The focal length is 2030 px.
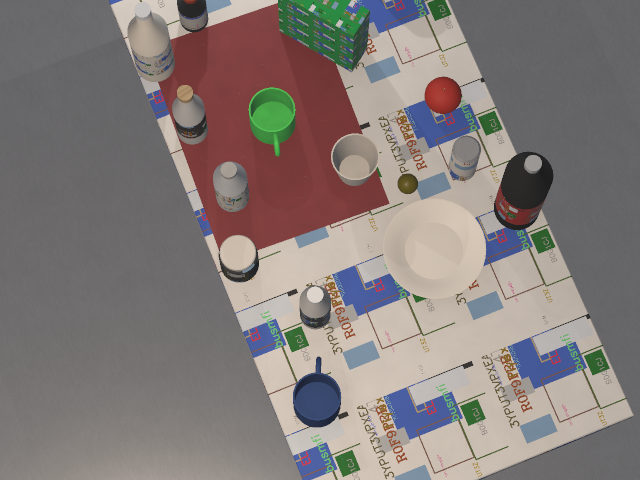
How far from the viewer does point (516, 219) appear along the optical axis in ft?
12.47

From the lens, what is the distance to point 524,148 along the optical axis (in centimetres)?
472.8

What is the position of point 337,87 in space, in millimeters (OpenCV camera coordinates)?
(34, -296, 3944)

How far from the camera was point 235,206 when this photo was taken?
384.7 cm

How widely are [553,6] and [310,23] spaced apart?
1.15m

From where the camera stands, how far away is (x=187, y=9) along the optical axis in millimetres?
3869

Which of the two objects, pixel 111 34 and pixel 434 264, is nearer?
pixel 434 264

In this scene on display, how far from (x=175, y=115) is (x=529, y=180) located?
675 millimetres

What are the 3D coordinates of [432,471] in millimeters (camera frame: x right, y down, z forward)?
(209, 430, 3767)

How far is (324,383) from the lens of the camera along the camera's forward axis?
12.473 feet

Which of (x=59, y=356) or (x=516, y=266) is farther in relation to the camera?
(x=59, y=356)

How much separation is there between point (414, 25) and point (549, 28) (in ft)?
2.95

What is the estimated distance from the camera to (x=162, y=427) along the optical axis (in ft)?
14.99

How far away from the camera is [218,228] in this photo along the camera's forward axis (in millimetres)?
3876

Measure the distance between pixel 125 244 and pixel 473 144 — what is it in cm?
117.1

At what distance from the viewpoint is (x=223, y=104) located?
393.6cm

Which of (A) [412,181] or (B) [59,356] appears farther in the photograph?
(B) [59,356]
